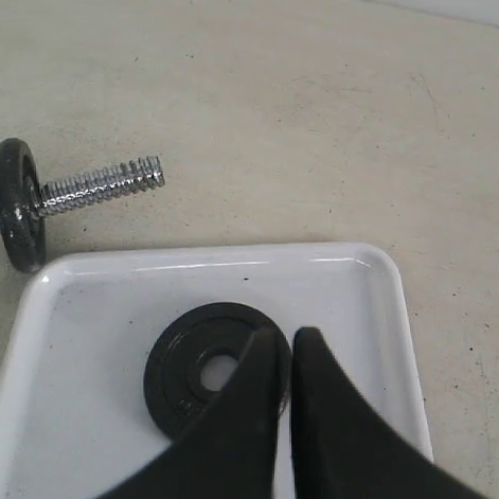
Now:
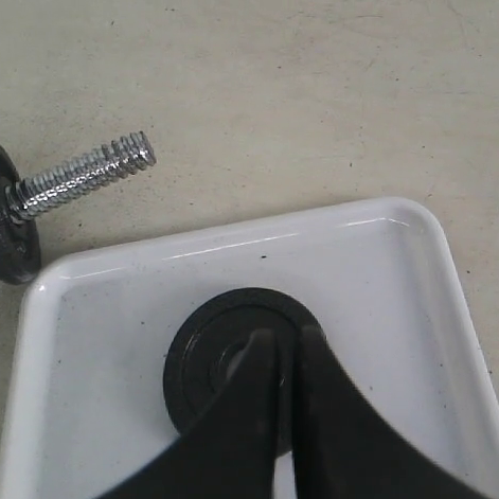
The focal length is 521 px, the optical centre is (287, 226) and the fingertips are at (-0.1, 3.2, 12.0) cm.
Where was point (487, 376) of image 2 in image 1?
[422, 402]
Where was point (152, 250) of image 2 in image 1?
[148, 259]
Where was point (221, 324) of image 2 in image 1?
[202, 331]
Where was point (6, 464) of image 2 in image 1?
out of view
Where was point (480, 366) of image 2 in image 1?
[417, 393]
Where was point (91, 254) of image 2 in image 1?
[93, 256]
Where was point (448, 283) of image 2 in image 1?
[399, 321]
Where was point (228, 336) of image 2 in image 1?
[207, 341]
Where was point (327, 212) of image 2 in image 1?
[306, 247]
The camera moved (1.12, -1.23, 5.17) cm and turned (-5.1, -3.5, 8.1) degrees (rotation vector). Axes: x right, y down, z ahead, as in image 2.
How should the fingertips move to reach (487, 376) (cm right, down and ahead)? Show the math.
In image 1: (422, 402)
Lens distortion: small
Without the rotation = (422, 402) rotated by (5.1, 3.5, -8.1) degrees = (473, 332)
Parallax in y = 332 − 376 = -44 px
Pixels from centre = 332 − 226 = 106 px
Depth = (focal length × move down − pixels from centre × move ahead) / parallax = (521 × (-1.23) − 106 × 5.17) / (-44) = (-640.83 − 548.02) / (-44) = -1188.85 / (-44) = 27.0 cm
Right of the camera = (x − centre x) × depth / focal length = (487 − 287) × 27.0 / 521 = 10.4 cm
Down from the camera = (y − centre y) × depth / focal length = (376 − 226) × 27.0 / 521 = 7.8 cm
Offset = (right, down, depth) − fingertips = (10.4, 7.8, 27.0) − (-0.1, 3.2, 12.0) = (10.5, 4.6, 15.0) cm
Is that point where the fingertips would close? no
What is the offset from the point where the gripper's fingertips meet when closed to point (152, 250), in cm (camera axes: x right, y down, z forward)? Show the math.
In image 1: (148, 259)
Lens distortion: small
Without the rotation = (148, 259) rotated by (5.1, 3.5, -8.1) degrees = (185, 229)
Parallax in x = 185 − 152 = 33 px
Pixels from centre = 185 − 287 = -102 px
Depth = (focal length × move right − pixels from centre × move ahead) / parallax = (521 × 1.12 − (-102) × 5.17) / 33 = (583.52 − (-527.34)) / 33 = 1110.86 / 33 = 33.7 cm
Right of the camera = (x − centre x) × depth / focal length = (152 − 287) × 33.7 / 521 = -8.7 cm
Down from the camera = (y − centre y) × depth / focal length = (250 − 226) × 33.7 / 521 = 1.6 cm
Offset = (right, down, depth) − fingertips = (-8.7, 1.6, 33.7) − (-0.1, 3.2, 12.0) = (-8.6, -1.6, 21.7) cm
Is that point where the fingertips would close? no
